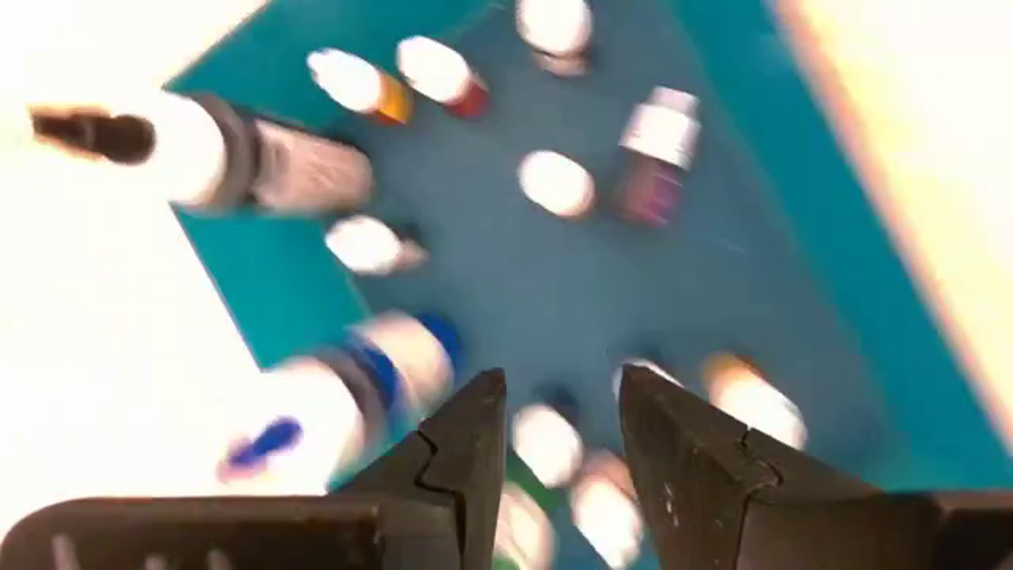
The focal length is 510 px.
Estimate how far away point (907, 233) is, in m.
0.179
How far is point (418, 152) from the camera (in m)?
0.215
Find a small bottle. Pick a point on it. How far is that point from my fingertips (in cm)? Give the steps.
Where the fingertips would meet: pixel (558, 379), depth ≈ 11.0 cm
Small bottle: pixel (437, 72), depth ≈ 17.9 cm
Ahead = object depth - fingertip depth = 17.9 - 11.0 = 6.9 cm
Right of the fingertips ≈ -3.6 cm
Down from the fingertips ≈ -9.6 cm
Total distance = √(ahead² + right² + down²) = √(6.9² + (-3.6)² + (-9.6)²) = 12.4 cm
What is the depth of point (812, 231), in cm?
18.3
